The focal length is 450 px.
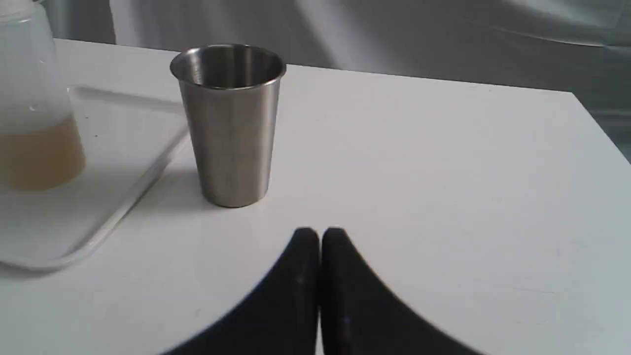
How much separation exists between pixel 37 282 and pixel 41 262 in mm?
16

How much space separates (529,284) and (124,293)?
30.9 centimetres

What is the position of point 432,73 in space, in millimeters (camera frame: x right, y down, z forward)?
(343, -239, 1378)

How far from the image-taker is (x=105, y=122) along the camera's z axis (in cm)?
51.2

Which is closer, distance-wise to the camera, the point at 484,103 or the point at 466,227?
the point at 466,227

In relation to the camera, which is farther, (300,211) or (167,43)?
(167,43)

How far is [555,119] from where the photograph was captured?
23.93 inches

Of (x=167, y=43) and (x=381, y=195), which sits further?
(x=167, y=43)

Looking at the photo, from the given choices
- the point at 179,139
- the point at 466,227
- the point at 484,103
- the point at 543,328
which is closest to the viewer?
the point at 543,328

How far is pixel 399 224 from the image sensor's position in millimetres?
407

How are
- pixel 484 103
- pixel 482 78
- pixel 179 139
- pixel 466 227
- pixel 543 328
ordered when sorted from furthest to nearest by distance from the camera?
pixel 482 78 > pixel 484 103 > pixel 179 139 > pixel 466 227 > pixel 543 328

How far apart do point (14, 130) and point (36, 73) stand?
52 millimetres

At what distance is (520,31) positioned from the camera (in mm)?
1280

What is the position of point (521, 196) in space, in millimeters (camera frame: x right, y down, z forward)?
(203, 46, 457)

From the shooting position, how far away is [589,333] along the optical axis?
1.067ft

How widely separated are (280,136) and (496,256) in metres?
0.26

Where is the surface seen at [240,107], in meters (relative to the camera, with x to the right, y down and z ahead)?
(-0.062, -0.034, 0.344)

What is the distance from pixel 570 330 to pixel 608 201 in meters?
0.19

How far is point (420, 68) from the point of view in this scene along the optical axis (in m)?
1.37

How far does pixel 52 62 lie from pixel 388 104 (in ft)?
1.29

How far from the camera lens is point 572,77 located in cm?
134.0

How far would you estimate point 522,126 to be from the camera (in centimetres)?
58.2

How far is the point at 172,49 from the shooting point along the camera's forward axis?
1.45m
